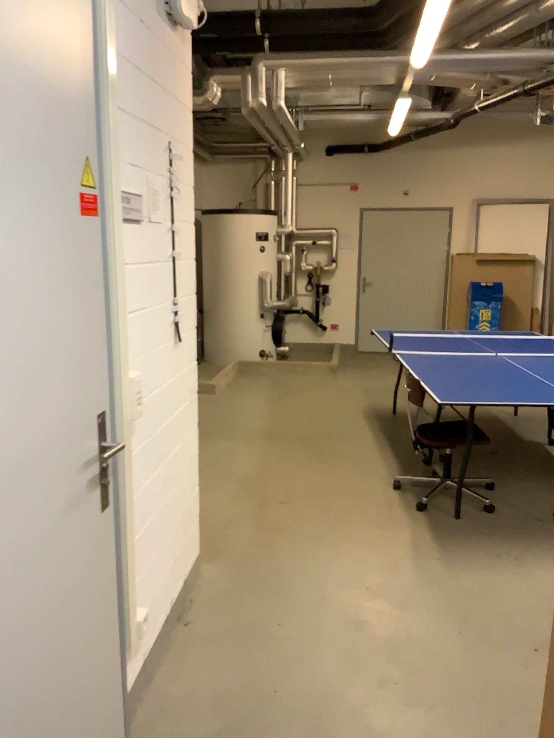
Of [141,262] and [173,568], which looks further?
[173,568]

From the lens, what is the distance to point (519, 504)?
146 inches

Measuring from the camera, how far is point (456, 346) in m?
4.44

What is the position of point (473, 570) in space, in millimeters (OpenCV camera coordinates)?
(951, 1012, 2992)

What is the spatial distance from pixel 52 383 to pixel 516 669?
1.99m

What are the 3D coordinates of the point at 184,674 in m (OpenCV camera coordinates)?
(-0.33, 1.14, 2.26)

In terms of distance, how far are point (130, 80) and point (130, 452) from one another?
1136 mm

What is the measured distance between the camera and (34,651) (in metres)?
1.36

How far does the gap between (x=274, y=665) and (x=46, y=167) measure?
6.21ft

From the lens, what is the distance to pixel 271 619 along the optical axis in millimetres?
2586

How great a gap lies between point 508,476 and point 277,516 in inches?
65.7

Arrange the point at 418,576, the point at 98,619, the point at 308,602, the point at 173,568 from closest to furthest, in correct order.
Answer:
1. the point at 98,619
2. the point at 173,568
3. the point at 308,602
4. the point at 418,576

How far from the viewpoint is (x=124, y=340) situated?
1.84 metres

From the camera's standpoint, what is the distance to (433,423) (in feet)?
12.5

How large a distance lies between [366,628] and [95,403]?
5.17 feet

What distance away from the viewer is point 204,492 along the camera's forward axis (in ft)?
12.7

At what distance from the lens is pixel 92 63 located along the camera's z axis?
1.56 meters

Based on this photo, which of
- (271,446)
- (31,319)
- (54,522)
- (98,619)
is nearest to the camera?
(31,319)

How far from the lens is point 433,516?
3570mm

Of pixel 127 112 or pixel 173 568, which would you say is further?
pixel 173 568

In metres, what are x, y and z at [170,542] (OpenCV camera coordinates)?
(-0.40, 0.68, 2.33)

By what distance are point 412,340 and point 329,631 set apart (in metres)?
2.56
